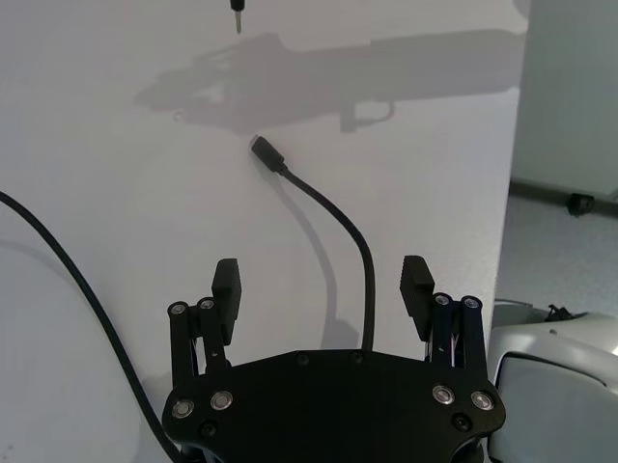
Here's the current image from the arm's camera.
Question: How far apart, point to point, are the spot at <367, 291> and the spot at <574, 384> (cm)?
Answer: 52.4

Question: depth of the plug near <263, 149>
I need it in cm.
Answer: 29.6

Question: the camera and the spot at <107, 272> less than 60cm apart? Write 1 for yes and 0 for no.
Answer: 1

